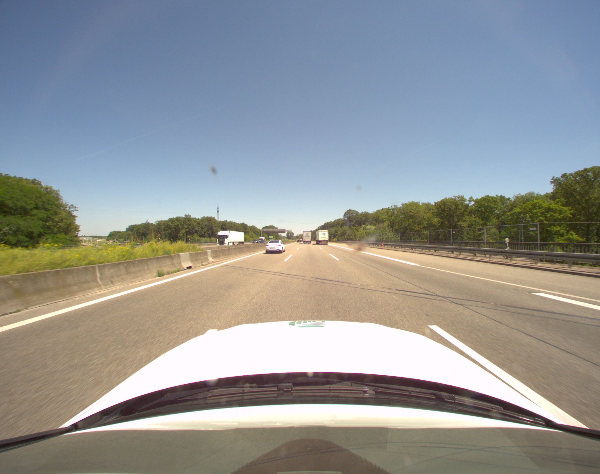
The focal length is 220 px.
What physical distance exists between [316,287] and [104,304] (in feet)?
19.0

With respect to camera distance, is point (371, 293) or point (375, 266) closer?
point (371, 293)

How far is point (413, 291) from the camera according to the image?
6.45 meters

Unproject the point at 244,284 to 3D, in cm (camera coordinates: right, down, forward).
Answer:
(-215, 174, 806)

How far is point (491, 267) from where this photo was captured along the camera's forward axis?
37.1ft

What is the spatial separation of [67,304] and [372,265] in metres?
12.3

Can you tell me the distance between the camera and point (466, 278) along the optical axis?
826 centimetres

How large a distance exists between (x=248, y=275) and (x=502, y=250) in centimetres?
1351

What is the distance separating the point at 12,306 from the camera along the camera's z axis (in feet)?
16.6

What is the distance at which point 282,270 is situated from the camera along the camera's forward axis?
11.4m

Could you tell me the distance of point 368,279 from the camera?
8.50 metres

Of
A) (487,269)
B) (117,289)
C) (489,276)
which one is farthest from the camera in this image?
(487,269)

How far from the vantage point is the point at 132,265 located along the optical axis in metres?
8.68

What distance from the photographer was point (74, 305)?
5.77 metres

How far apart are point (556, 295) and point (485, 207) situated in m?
87.8

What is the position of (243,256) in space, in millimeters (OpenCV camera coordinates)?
(-6064, 2015, 22502)

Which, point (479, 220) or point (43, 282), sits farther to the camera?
point (479, 220)

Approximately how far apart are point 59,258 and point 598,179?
8382 cm

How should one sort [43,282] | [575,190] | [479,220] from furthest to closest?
[479,220]
[575,190]
[43,282]

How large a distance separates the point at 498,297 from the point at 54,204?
4542 centimetres

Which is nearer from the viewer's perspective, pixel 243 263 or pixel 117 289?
pixel 117 289

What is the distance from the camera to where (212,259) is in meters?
15.6

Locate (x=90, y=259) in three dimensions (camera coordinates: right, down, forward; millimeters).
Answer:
(-6915, 768, 7253)
